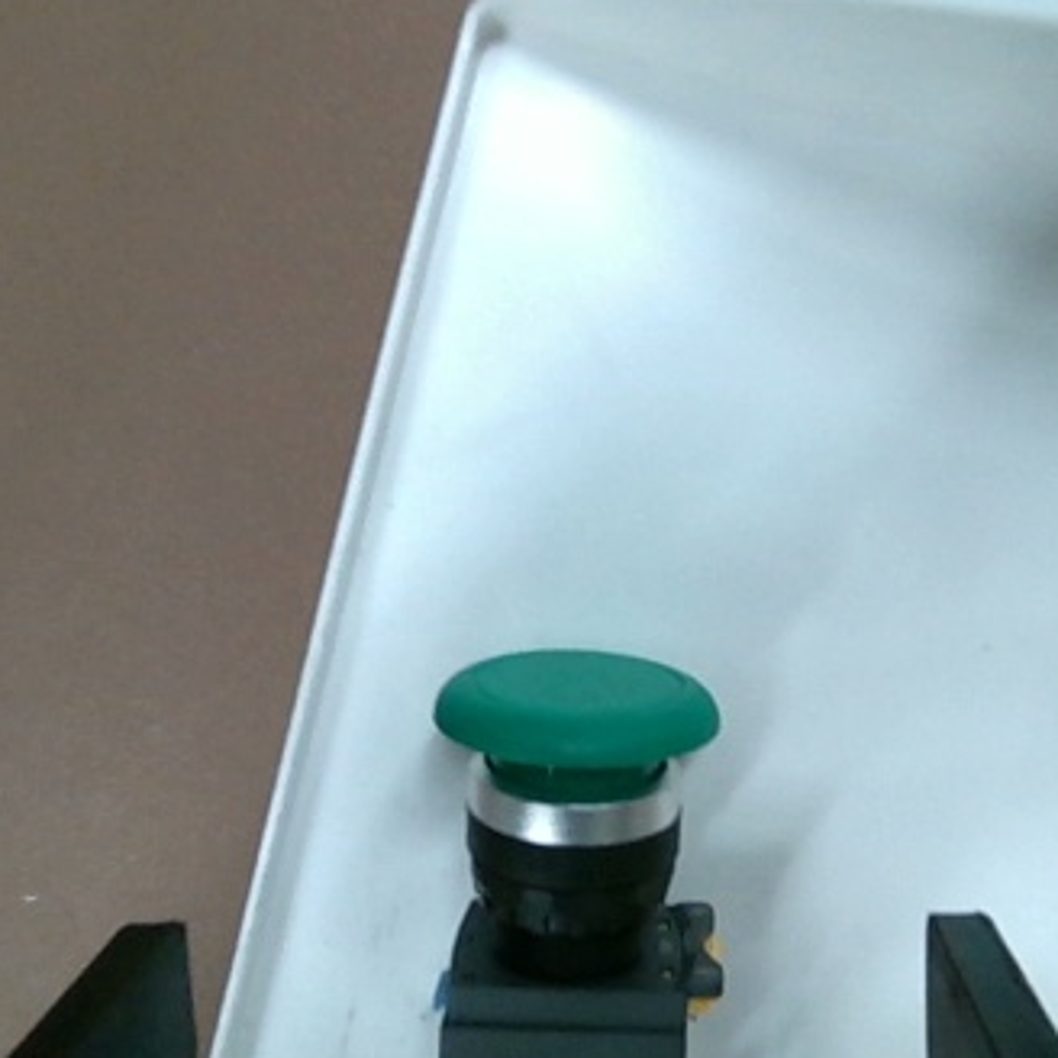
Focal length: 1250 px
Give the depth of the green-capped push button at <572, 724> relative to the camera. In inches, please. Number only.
6.2
